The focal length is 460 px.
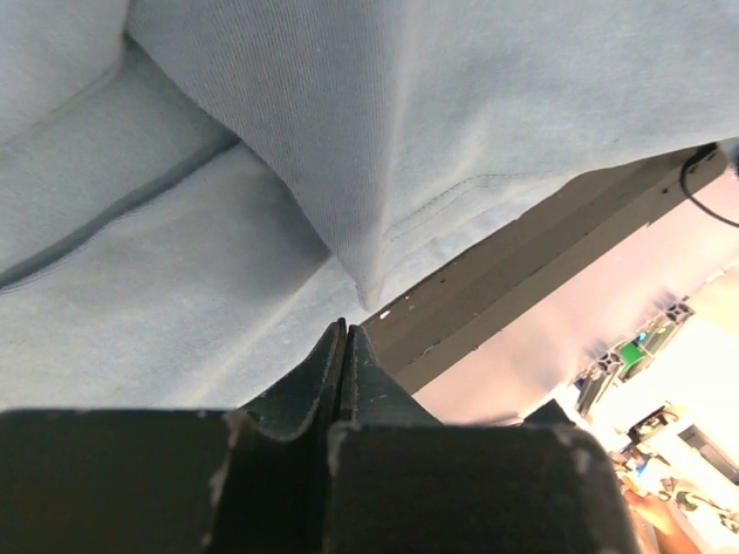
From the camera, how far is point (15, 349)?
0.127 metres

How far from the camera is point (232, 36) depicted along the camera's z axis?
0.282 ft

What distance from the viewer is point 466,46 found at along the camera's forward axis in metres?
0.122

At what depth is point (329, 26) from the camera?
0.293 ft

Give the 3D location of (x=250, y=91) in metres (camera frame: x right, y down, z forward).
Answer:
(-0.025, -0.039, 0.095)

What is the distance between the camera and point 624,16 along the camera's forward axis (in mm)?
143

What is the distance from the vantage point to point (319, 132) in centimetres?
10.7

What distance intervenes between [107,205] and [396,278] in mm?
110

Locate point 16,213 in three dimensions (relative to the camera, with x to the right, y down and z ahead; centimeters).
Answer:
(-7.9, -1.4, 10.1)

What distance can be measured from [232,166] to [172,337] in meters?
0.074

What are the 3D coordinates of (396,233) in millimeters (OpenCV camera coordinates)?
(10, -15, 162)

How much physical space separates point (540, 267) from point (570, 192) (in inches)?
2.36

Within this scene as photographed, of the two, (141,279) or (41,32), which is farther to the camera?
(141,279)

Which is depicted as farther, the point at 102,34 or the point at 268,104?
the point at 268,104

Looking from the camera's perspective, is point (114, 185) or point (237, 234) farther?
point (237, 234)

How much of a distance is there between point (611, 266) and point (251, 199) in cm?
31.1

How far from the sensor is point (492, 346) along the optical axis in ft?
1.109

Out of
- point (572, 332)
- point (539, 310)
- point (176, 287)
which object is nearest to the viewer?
point (176, 287)

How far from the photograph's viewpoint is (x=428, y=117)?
13.1 centimetres

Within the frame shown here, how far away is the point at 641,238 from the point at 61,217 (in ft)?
1.166

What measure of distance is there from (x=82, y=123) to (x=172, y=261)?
4.7 centimetres

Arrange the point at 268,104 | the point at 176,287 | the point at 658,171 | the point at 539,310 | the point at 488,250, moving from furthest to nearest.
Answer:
the point at 539,310
the point at 658,171
the point at 488,250
the point at 176,287
the point at 268,104

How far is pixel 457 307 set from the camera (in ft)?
0.838
